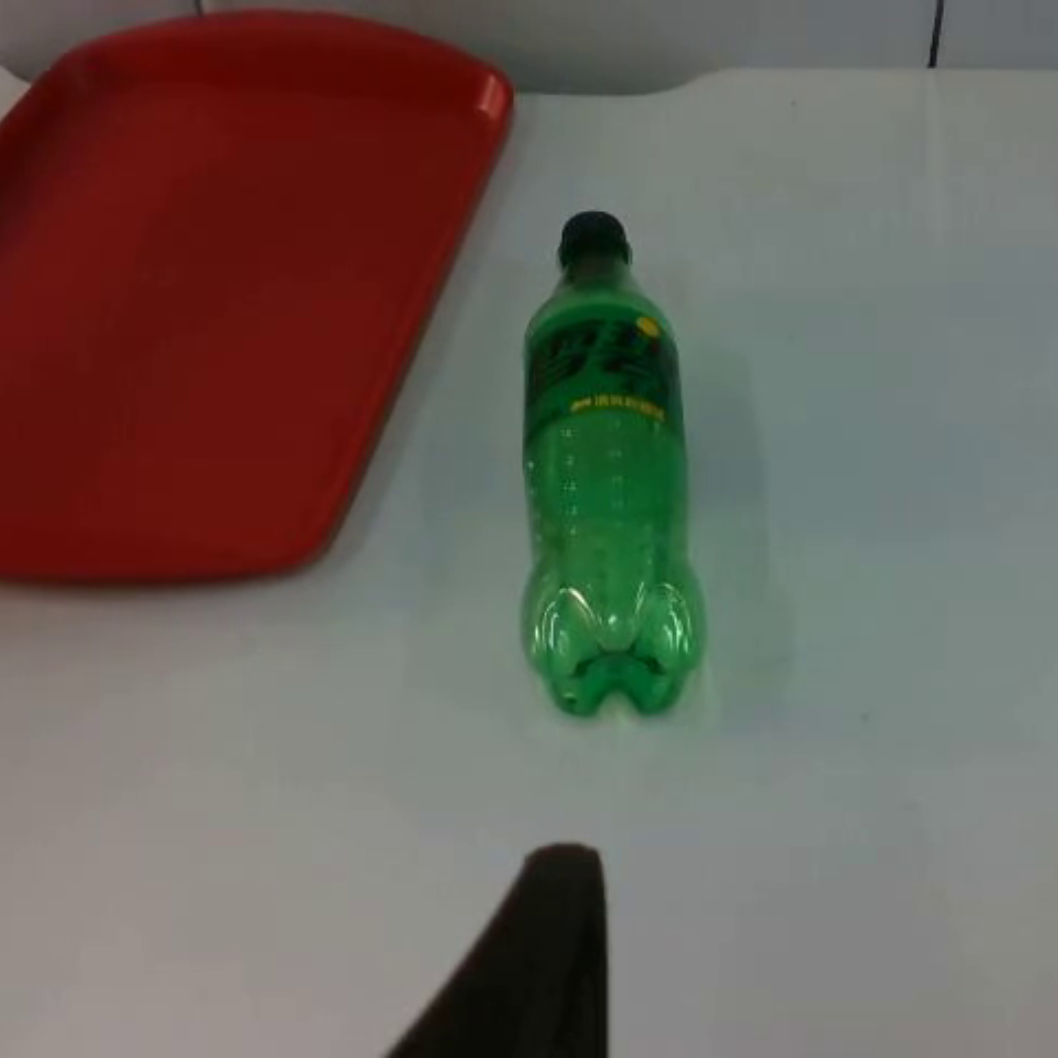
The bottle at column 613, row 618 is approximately 5.8 centimeters in width.
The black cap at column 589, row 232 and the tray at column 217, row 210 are 20.5 centimeters apart.
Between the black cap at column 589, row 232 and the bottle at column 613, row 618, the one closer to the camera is the bottle.
